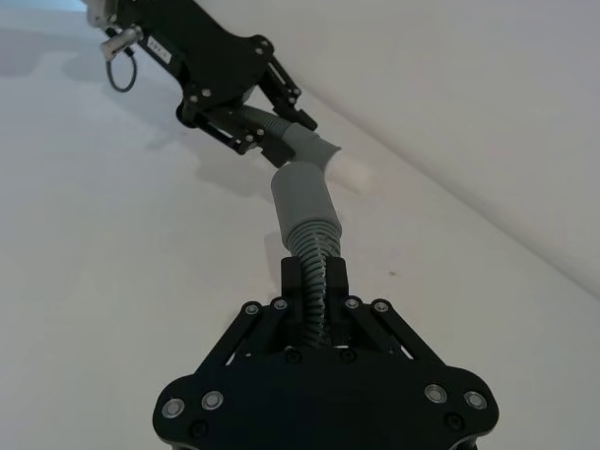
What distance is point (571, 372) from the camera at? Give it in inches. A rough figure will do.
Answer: 11 in
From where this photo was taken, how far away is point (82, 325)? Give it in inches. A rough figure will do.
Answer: 9 in
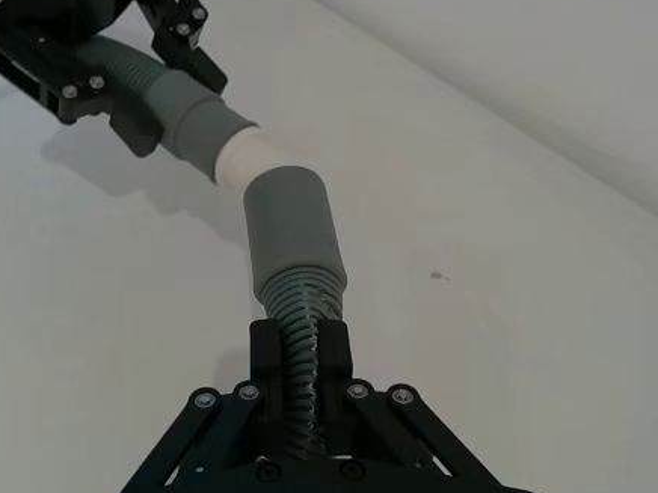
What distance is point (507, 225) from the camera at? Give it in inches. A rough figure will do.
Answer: 12 in
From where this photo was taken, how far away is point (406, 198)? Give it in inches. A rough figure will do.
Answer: 12 in
